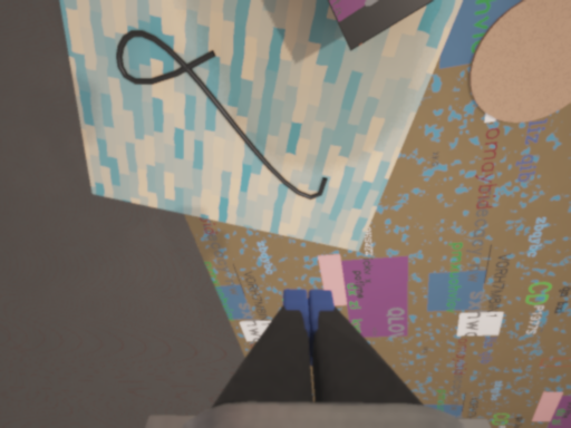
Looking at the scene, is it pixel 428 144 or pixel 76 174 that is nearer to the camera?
pixel 428 144

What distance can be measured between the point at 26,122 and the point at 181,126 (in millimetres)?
1445

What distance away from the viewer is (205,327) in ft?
6.474

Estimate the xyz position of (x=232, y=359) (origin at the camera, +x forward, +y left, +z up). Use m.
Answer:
(2.130, 0.335, -0.920)

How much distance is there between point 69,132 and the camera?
135.4 cm

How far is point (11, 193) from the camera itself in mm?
1565

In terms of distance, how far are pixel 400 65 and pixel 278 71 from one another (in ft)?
0.304

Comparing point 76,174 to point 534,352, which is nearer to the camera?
point 534,352

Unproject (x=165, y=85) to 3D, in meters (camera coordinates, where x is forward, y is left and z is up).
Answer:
(0.279, 0.099, 0.107)

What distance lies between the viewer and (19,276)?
1901 mm

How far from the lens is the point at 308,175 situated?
312 mm

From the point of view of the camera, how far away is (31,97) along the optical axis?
128.9cm

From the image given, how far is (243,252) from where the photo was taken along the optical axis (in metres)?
0.377

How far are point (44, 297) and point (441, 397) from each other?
7.316ft

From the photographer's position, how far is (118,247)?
1688mm

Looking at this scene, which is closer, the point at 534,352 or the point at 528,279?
the point at 528,279

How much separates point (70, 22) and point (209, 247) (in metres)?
0.235
